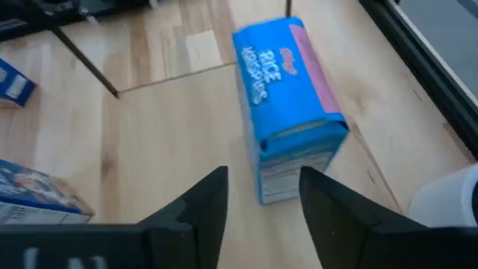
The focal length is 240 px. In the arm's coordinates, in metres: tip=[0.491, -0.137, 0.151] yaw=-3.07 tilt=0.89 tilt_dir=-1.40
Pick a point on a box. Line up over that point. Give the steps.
Box: pixel (287, 142)
Spot straight below the gripper: (268, 224)
Gap right in the image ≈ 0.011 m
Gap up in the image ≈ 0.011 m
Image right, in the arm's axes = (cos(yaw), sin(yaw)) = (cos(-3.07), sin(-3.07)) = (-0.997, -0.072)
Image up, in the arm's axes = (-sin(yaw), cos(yaw)) = (0.072, -0.997)
Move = gap right * image right + gap up * image up = 0.011 * (-0.997, -0.072) + 0.011 * (0.072, -0.997) = (-0.010, -0.012) m
New position = tip + move = (0.491, -0.137) + (-0.010, -0.012) = (0.481, -0.149) m
Distance to move = sqrt((-0.010)^2 + (-0.012)^2) = 0.016 m
Lined up to begin with (within 0.02 m)? 0.016 < 0.02, so yes
